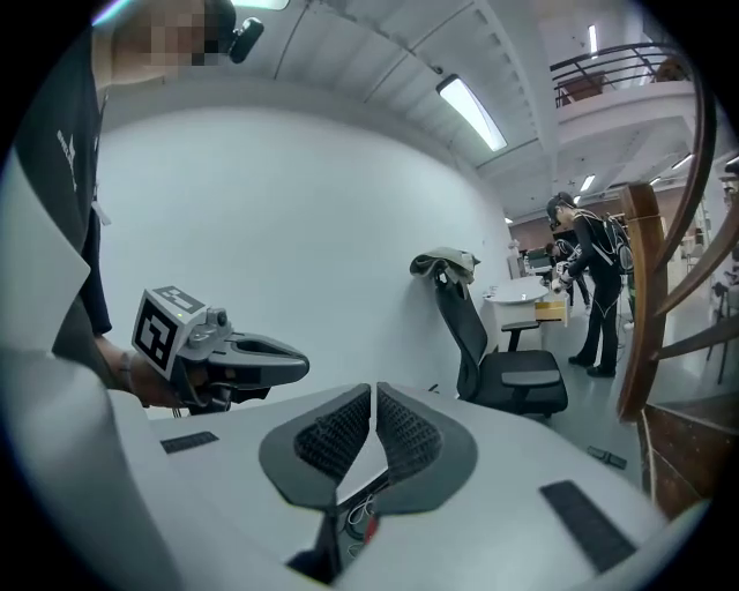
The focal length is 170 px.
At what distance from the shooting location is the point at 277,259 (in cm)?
64.3

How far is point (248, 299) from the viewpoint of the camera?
1.874ft

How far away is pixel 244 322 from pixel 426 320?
0.98 metres

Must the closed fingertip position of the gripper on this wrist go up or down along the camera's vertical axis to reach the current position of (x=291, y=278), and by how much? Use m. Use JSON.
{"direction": "up", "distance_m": 0.121}

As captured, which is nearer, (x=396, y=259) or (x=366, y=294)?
(x=366, y=294)

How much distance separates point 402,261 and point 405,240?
150 millimetres

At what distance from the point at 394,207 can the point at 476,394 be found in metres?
1.19

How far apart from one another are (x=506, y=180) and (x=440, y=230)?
3.51m

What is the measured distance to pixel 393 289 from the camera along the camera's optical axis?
960 mm

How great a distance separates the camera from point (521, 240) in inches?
205.13

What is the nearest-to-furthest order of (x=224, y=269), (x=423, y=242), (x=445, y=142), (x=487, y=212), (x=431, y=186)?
(x=224, y=269) < (x=423, y=242) < (x=431, y=186) < (x=445, y=142) < (x=487, y=212)

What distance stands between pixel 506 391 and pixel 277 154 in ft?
5.39

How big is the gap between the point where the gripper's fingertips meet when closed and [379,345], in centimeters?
79.1

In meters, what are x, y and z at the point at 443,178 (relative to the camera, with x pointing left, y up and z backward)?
(-0.741, 1.206, -1.526)

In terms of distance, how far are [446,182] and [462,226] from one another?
1.599 ft

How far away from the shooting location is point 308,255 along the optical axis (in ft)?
2.35

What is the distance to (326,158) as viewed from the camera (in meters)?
0.80

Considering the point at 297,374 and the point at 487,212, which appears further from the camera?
the point at 487,212

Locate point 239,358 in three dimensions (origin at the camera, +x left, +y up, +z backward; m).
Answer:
(0.140, -0.067, -0.155)

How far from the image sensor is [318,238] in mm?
745

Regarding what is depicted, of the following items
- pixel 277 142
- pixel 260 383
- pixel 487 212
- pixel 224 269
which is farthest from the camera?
pixel 487 212

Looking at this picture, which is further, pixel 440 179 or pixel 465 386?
pixel 440 179

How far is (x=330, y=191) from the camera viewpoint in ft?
2.63

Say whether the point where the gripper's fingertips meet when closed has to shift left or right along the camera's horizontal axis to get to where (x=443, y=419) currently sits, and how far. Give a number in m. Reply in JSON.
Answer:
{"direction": "right", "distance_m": 0.036}

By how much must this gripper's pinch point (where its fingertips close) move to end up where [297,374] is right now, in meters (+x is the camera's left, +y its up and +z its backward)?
(0.078, -0.037, -0.074)

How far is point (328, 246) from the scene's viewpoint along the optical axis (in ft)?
2.53

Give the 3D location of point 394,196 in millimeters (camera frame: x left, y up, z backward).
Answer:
(-149, 650, -1056)
